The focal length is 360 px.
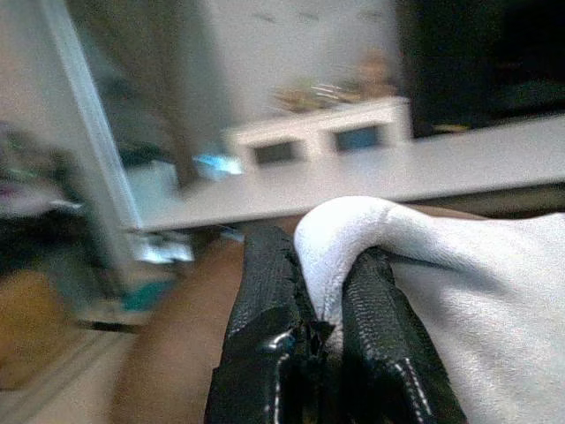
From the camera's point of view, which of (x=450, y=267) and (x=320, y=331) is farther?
(x=450, y=267)

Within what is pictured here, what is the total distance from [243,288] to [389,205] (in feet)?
0.129

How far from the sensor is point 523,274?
88 millimetres

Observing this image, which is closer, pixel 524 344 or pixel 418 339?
pixel 418 339

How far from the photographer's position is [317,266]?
0.230ft

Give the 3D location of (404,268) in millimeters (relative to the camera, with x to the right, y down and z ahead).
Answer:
(31, 15, 91)

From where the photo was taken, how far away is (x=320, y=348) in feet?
0.201

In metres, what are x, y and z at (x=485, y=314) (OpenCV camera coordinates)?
(0.047, 0.024, 0.083)

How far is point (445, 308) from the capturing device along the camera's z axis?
8.6 centimetres

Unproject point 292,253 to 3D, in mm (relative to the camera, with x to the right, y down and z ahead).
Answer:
(2, 9, 74)

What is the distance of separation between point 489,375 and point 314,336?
46 mm

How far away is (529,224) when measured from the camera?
4.39 inches

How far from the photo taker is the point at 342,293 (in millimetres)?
68

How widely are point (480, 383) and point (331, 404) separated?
1.51 inches

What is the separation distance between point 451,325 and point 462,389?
0.014 metres

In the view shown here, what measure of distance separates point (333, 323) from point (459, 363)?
0.123 feet

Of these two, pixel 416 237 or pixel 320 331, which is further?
pixel 416 237

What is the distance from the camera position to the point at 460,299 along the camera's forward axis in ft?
0.280

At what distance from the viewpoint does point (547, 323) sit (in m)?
0.081

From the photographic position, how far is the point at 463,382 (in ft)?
0.262

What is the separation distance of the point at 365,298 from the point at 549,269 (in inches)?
2.35
